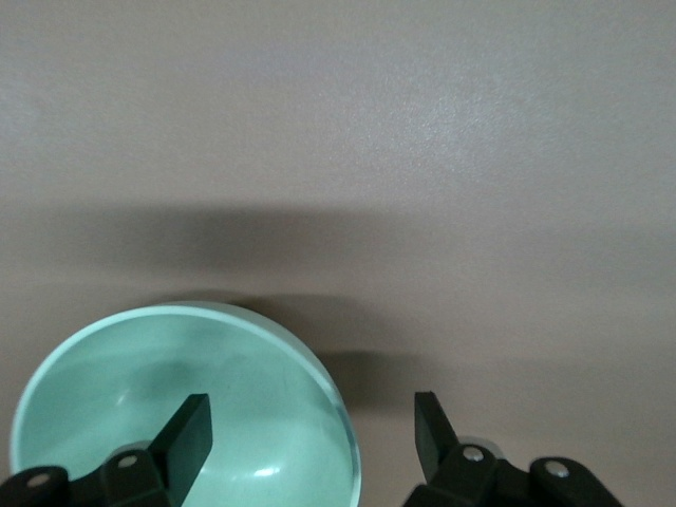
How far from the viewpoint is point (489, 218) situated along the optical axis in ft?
0.61

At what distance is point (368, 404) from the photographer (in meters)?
0.20

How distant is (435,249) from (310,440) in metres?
0.11

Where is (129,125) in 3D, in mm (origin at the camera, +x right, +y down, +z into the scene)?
(-95, -59, 183)

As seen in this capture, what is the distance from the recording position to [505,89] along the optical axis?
0.18 m

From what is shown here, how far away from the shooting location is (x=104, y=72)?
17.9 cm

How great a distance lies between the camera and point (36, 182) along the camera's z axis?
18.8 centimetres

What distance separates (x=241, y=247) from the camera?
7.53 inches

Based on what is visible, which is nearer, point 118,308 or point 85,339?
point 85,339

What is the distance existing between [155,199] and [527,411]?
208 millimetres

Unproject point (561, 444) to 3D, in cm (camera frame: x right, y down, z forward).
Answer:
(11.2, 9.6, 20.6)

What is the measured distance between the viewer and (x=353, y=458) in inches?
6.28

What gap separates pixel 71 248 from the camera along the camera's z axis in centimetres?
19.3

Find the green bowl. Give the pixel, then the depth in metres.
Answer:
(107, 392), 0.188 metres

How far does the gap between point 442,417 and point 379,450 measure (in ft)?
0.30

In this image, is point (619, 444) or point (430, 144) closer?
point (430, 144)

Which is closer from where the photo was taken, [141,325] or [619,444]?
[141,325]

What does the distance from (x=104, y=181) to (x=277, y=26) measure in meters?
0.10
